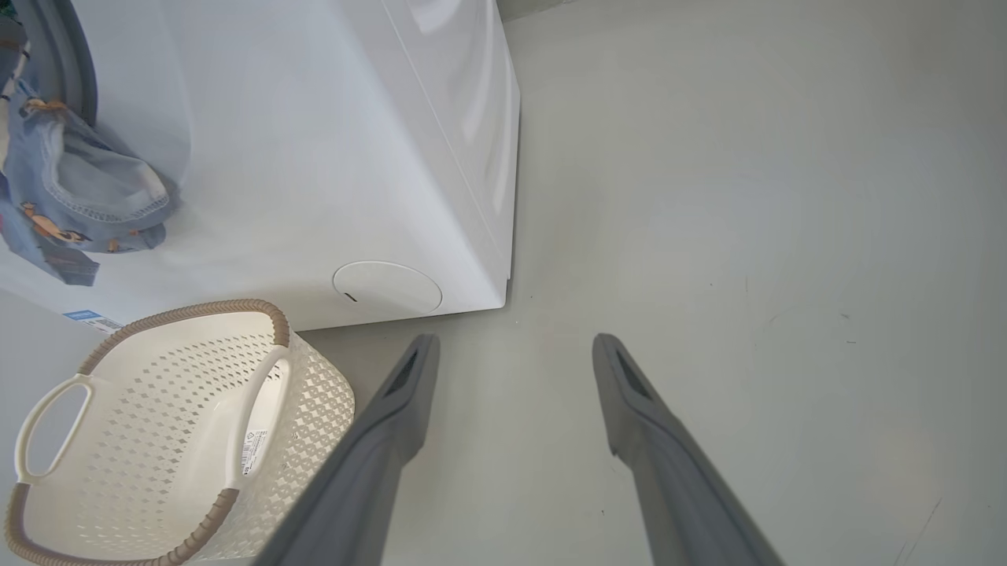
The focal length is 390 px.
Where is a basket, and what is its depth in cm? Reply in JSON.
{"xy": [157, 424], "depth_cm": 42.4}
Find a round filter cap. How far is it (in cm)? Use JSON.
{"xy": [386, 287], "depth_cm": 37.7}
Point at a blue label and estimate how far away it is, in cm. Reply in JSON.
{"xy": [90, 318], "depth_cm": 45.7}
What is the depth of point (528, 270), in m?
0.440
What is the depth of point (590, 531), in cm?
29.1
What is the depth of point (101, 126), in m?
0.249
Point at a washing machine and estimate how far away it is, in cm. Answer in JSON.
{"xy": [315, 157], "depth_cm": 24.3}
